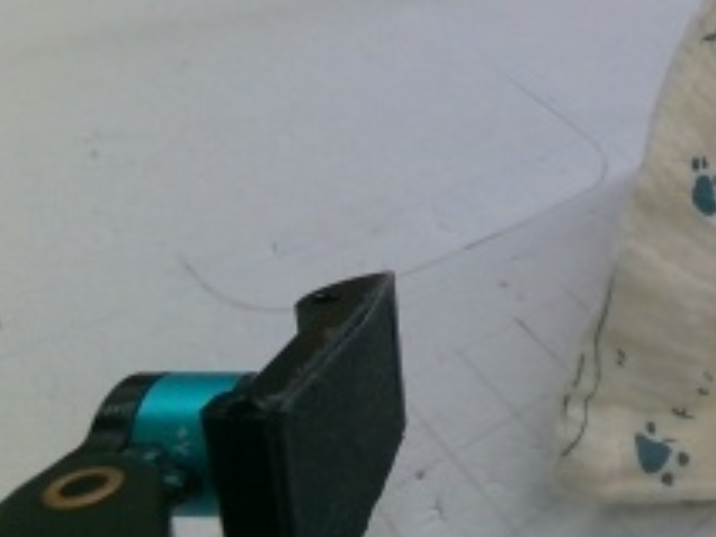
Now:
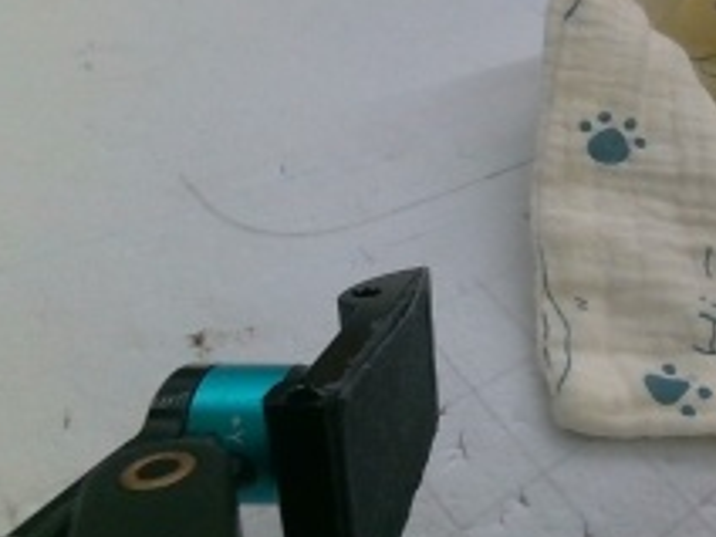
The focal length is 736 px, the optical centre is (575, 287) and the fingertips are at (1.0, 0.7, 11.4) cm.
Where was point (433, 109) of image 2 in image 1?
[417, 185]
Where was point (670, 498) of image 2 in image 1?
out of view
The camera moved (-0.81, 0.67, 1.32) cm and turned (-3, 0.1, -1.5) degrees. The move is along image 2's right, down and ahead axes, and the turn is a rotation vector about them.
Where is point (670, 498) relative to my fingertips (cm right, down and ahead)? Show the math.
In image 1: out of view, so can't triangulate
Estimated depth: about 14.8 cm
Right of the camera = (x - centre x) * depth / focal length = (670 - 575) * 14.8 / 736 = 1.9 cm
Down from the camera = (y - centre y) * depth / focal length = (498 - 287) * 14.8 / 736 = 4.2 cm
Offset = (right, down, depth) - fingertips = (1.9, 4.2, 14.8) - (1.0, 0.7, 11.4) = (0.9, 3.5, 3.4) cm
Would closing now pinch that exact spot? no
